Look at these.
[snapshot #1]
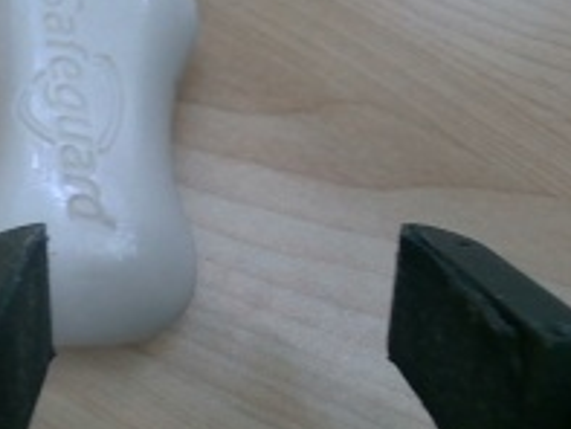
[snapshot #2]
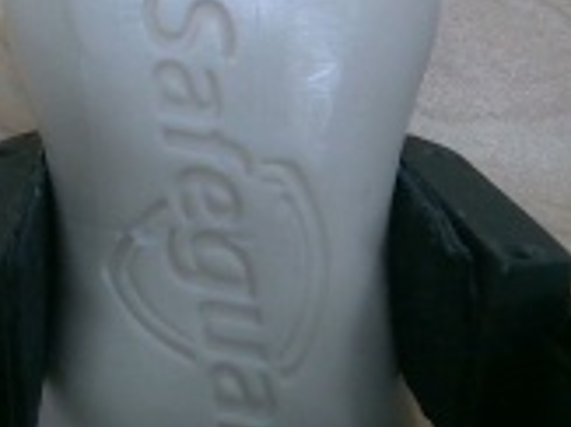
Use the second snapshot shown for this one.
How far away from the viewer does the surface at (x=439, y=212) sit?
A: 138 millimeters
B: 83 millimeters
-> B
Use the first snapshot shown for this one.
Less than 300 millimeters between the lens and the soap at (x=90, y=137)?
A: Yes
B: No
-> A
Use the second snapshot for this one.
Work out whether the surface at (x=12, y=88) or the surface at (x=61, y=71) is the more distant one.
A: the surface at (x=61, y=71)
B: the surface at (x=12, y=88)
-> B
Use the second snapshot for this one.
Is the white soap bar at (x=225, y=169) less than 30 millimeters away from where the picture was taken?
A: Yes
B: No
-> B
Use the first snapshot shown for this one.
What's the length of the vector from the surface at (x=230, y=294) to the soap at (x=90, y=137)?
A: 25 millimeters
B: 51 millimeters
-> B
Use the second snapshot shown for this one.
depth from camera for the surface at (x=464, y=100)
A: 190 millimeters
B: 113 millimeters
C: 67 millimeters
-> B
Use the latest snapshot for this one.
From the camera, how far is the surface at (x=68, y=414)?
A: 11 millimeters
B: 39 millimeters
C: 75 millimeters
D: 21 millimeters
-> C
